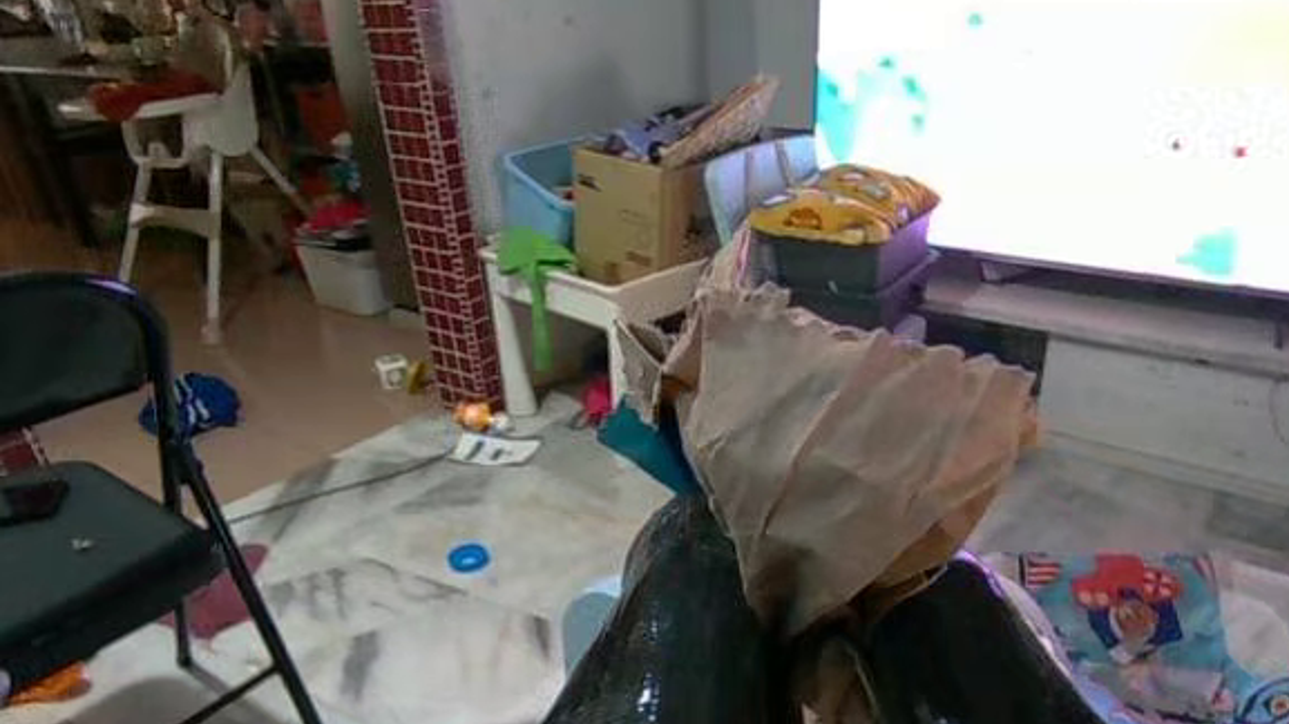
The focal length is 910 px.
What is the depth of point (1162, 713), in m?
1.041
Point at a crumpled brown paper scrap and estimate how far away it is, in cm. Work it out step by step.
Location: (843, 448)
Edges: (701, 487), (992, 360)
Apparent size = sqrt((992 - 701)^2 + (487 - 360)^2) = 318 px
Physical size: about 2.5 cm
Distance = focal length * physical size / apparent size = 910 * 2.5 / 318 = 7.2 cm
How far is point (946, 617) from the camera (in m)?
0.066
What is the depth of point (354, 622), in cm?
150.1
